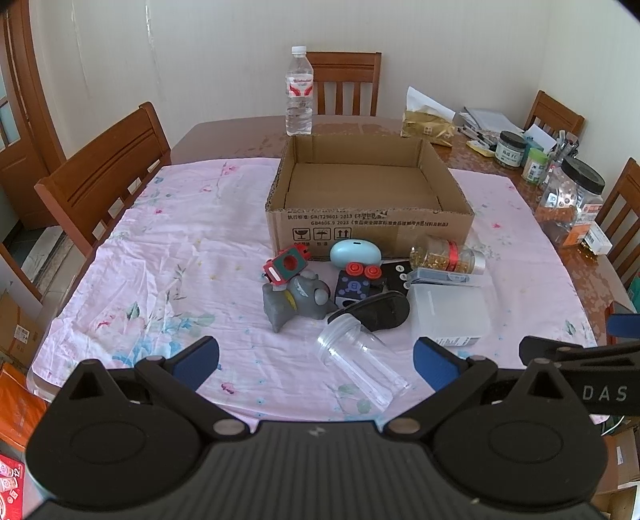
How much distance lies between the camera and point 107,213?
20.39 inches

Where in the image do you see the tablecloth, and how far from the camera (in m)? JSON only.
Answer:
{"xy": [180, 248], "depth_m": 0.395}

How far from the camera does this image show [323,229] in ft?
1.124

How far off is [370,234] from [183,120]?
4.865ft

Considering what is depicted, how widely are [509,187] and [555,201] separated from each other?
0.124m

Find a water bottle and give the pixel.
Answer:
(299, 92)

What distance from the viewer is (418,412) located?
0.210 feet

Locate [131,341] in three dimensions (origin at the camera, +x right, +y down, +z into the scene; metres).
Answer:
(-0.219, 0.086, 0.294)

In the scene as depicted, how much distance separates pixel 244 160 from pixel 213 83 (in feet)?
3.376

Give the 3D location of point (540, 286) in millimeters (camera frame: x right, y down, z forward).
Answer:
(324, 26, 341)

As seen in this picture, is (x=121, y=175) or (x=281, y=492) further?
(x=121, y=175)

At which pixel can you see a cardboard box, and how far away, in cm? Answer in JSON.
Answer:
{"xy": [370, 200], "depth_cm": 44.4}

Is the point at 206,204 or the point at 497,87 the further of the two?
the point at 497,87

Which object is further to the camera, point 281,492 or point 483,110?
point 483,110

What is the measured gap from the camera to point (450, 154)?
0.611 meters

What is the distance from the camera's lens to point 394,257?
374mm

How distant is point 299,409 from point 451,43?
1.586 m

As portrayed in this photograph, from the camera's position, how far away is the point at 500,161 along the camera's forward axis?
0.592 m

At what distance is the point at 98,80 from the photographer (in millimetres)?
1080

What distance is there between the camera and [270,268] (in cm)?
31.9
